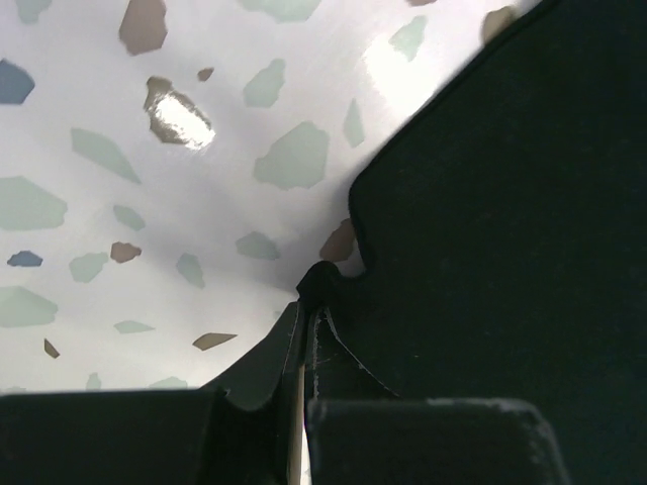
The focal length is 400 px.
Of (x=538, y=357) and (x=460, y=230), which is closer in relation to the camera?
(x=460, y=230)

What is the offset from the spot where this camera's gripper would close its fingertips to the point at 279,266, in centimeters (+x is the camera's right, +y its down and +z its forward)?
(-1.1, -1.6, 0.5)

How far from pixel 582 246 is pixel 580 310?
0.034 metres

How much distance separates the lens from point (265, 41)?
11.7 cm

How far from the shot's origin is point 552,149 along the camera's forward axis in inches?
5.56

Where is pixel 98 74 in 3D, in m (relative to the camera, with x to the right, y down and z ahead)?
(-0.069, -0.051, 0.116)

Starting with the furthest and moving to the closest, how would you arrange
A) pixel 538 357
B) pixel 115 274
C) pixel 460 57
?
pixel 538 357 > pixel 115 274 > pixel 460 57

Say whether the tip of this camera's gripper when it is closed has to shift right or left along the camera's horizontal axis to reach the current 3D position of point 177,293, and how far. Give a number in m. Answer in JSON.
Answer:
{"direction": "left", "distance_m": 0.052}

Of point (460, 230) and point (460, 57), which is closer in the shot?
point (460, 57)

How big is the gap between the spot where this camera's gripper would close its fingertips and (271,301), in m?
0.020

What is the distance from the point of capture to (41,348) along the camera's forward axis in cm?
15.9

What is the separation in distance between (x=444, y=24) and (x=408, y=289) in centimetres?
9.5

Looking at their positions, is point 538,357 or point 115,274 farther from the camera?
point 538,357

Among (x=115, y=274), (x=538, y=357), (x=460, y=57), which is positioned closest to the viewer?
(x=460, y=57)

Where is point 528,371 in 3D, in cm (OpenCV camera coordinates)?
(9.6, 6.1, 18.9)

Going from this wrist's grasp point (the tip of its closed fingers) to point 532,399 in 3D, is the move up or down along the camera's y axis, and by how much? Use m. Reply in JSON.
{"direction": "down", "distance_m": 0.054}

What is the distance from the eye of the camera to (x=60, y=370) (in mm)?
165

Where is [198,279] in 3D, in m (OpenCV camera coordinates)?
(-0.051, 0.013, 0.152)

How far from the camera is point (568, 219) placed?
15.5cm

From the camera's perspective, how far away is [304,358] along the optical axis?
95mm

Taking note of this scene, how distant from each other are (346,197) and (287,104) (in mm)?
38

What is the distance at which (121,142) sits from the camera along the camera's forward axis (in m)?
0.126

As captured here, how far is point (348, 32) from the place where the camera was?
0.118 metres

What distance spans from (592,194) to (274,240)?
0.124 m

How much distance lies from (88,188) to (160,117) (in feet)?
0.117

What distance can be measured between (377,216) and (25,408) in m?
0.123

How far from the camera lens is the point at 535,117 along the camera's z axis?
5.33 inches
